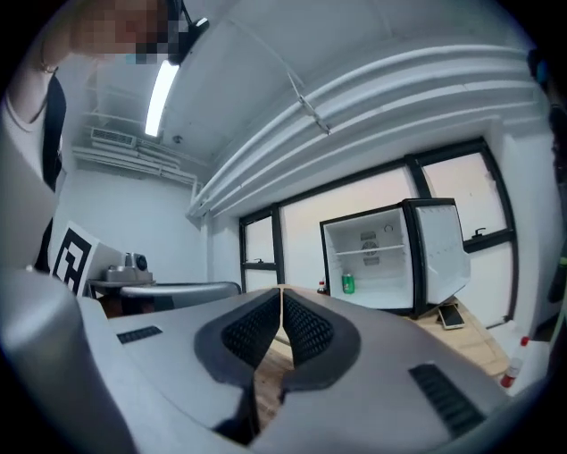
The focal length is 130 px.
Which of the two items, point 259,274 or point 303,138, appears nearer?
point 303,138

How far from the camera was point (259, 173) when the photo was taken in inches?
58.72

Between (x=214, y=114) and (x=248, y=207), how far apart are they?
162.6cm

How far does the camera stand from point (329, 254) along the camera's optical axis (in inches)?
25.29

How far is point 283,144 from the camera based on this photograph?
1.05 metres

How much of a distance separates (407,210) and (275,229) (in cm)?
151.5

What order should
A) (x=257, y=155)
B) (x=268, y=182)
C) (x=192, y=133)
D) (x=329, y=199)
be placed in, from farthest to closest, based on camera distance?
(x=192, y=133) → (x=268, y=182) → (x=329, y=199) → (x=257, y=155)

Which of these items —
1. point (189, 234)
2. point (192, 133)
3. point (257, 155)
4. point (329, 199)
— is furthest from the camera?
point (189, 234)

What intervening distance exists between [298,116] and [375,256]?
1028mm

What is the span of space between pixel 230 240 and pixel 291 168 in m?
1.55

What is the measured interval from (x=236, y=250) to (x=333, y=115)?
2.25 meters

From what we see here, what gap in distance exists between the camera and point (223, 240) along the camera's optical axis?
7.270 feet

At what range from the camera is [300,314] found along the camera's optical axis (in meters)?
0.08

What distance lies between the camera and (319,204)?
4.878 ft

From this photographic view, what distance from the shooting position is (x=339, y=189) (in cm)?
134.2

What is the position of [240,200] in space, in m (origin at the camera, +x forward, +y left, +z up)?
(1.964, 0.654, 0.401)

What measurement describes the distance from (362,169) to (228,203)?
79.10 inches

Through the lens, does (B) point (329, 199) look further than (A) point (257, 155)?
Yes

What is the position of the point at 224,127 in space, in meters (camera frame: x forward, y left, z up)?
(1.854, 1.011, 1.699)

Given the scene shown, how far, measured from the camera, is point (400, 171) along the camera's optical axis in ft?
3.10

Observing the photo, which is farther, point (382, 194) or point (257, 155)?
point (257, 155)

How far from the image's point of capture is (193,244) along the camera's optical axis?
238.6cm

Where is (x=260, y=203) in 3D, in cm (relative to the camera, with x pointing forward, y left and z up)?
(184.8, 32.7, 33.3)
